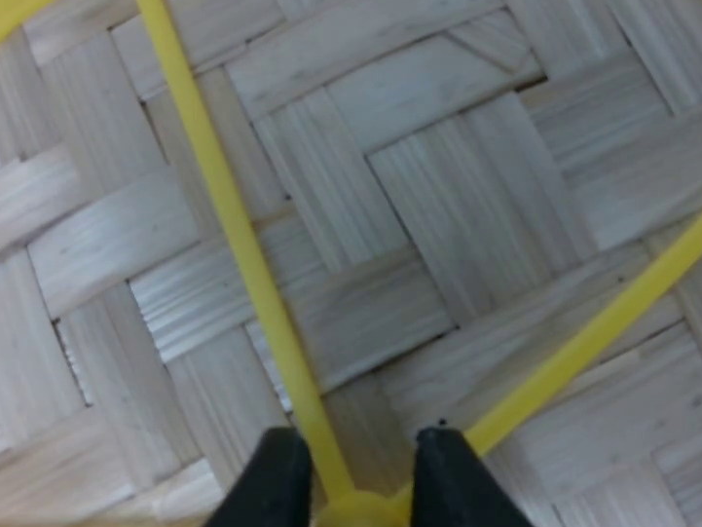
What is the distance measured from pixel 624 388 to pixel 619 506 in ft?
0.055

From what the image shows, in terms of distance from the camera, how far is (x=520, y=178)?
13.2 centimetres

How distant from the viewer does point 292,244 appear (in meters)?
0.134

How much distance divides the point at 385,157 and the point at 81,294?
0.052m

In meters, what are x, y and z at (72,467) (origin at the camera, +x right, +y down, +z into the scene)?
(-0.042, 0.031, 0.133)

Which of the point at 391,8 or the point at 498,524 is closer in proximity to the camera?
the point at 498,524

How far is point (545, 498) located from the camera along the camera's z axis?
0.125 m

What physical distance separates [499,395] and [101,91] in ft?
0.256

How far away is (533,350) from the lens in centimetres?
13.0

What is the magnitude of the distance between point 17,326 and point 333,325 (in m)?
0.049

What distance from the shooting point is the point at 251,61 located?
0.457ft

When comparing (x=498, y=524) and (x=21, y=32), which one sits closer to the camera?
(x=498, y=524)

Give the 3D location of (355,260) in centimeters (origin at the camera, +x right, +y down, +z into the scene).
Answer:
(0.1, 0.0, 13.3)

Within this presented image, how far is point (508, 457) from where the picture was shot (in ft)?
0.415

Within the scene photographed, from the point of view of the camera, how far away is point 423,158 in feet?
0.442

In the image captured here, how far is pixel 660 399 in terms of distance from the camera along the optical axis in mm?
127

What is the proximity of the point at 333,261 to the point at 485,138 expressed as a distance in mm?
30

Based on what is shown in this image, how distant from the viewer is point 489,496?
9.6cm

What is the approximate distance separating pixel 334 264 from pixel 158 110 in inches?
1.47

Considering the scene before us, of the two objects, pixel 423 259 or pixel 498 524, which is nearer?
pixel 498 524

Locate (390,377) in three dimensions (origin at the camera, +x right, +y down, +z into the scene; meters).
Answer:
(0.006, 0.017, 0.131)
